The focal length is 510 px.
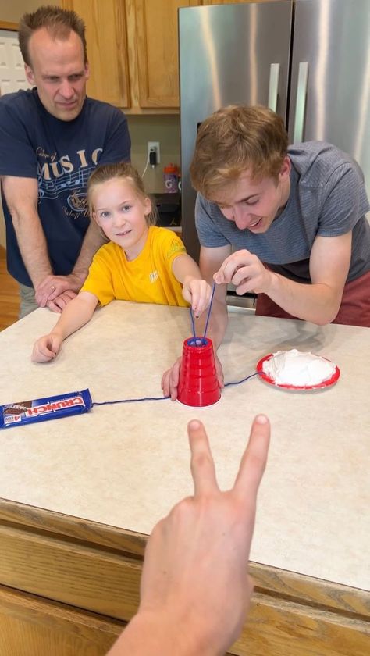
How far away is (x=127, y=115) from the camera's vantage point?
343 centimetres

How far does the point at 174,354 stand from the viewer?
3.91ft

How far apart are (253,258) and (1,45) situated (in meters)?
3.66

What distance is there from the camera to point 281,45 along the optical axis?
2.25 m

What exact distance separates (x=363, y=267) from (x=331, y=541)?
1008mm

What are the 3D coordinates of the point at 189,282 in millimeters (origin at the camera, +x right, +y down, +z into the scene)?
(10, -103, 1147)

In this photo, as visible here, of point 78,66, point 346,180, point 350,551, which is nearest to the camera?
point 350,551

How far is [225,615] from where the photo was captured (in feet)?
1.45

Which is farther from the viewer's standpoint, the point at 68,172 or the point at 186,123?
the point at 186,123

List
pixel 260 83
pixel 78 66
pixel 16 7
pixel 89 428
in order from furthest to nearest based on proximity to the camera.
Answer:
pixel 16 7 > pixel 260 83 > pixel 78 66 > pixel 89 428

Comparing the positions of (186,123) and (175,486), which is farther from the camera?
(186,123)

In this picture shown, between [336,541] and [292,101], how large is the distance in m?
2.13

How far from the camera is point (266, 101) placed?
2363 mm

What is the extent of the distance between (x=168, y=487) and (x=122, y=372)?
15.3 inches

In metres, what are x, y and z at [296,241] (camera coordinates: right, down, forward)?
(0.28, -0.22, 1.29)

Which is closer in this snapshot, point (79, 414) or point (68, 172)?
point (79, 414)

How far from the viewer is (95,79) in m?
3.04

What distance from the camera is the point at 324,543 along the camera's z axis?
0.68 m

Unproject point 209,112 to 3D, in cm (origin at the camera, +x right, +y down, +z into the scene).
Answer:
(12, -106, 248)

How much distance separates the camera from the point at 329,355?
1166mm

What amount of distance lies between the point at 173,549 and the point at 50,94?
161 cm

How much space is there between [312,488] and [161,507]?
9.1 inches

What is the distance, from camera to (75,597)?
856mm
